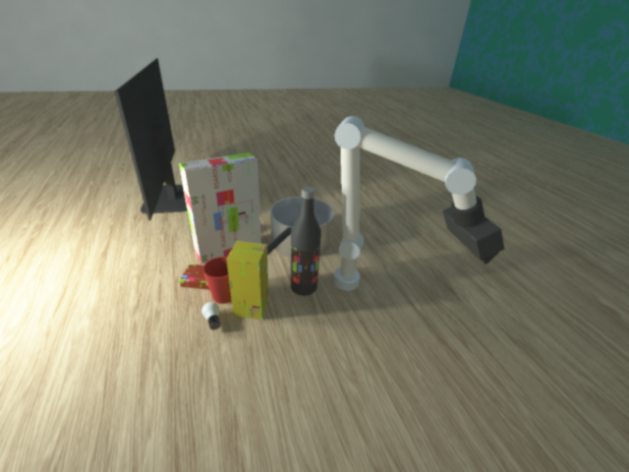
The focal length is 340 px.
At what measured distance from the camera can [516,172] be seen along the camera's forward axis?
1.733 m

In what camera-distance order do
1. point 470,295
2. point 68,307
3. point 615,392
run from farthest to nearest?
point 470,295 > point 68,307 > point 615,392

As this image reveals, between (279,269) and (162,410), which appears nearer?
(162,410)

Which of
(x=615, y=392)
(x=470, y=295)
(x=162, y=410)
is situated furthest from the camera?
(x=470, y=295)

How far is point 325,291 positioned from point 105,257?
2.181ft

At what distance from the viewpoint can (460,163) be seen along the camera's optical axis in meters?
0.663

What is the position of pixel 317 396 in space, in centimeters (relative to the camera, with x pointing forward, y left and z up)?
(67.7, -0.7, -32.4)

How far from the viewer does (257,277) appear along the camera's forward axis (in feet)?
2.480

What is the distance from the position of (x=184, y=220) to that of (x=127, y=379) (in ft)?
2.019

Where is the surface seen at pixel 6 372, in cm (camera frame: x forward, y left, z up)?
(68.5, 62.9, -27.8)

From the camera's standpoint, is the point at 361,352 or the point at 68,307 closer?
the point at 361,352

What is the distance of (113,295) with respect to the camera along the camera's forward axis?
2.871ft

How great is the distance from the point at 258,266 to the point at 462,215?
44.9 cm

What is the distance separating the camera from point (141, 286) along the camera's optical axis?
0.907 m

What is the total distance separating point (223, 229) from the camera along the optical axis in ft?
3.209

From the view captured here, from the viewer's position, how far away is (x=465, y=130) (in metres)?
2.333

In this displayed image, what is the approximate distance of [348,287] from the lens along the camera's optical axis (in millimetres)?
925

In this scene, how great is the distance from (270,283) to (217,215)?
0.795 feet

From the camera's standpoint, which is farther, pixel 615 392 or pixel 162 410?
pixel 615 392

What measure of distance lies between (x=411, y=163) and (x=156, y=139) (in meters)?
0.893

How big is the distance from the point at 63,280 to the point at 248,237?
50.7 cm

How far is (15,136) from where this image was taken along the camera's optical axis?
1.783m

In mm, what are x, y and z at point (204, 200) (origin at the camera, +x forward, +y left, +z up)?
(900, 294, 96)
